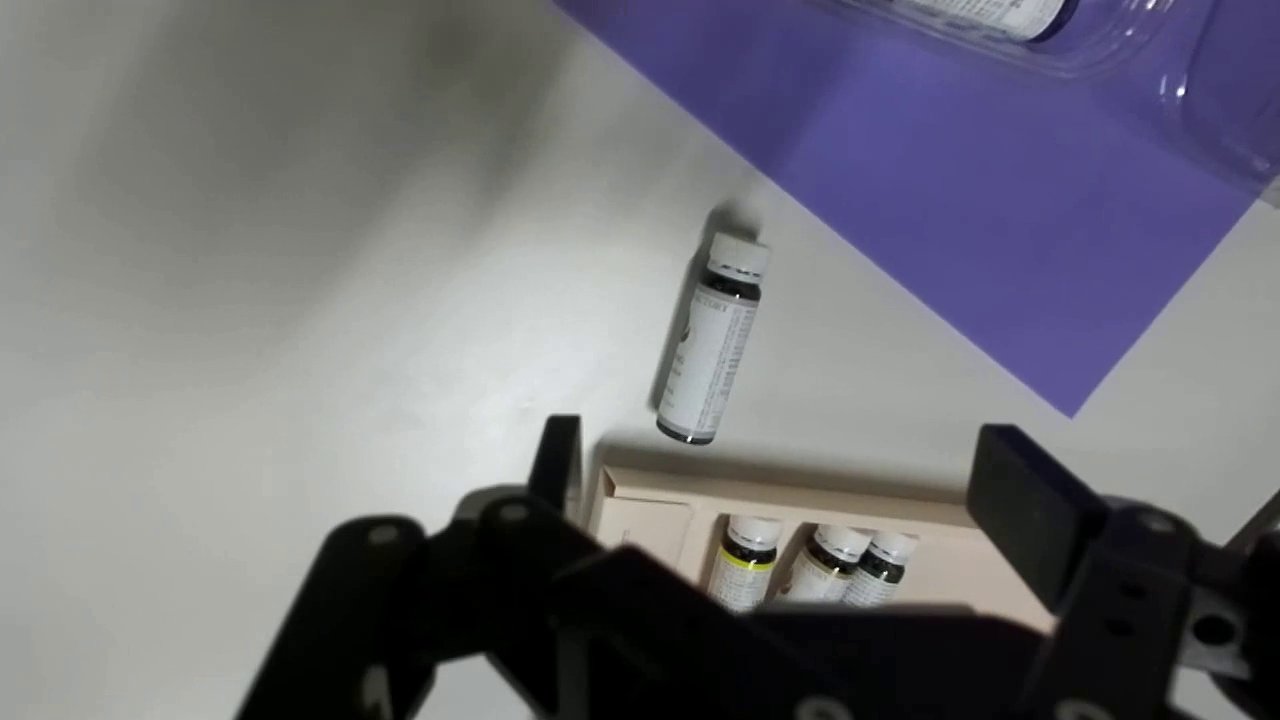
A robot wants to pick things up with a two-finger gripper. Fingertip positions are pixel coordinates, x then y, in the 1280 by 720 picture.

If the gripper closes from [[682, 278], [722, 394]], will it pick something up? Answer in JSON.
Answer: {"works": false, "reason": "finger_hits_object"}

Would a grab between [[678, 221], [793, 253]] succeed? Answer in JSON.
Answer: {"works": true}

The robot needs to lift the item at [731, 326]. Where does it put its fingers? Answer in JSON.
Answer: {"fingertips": [[650, 321], [758, 345]]}

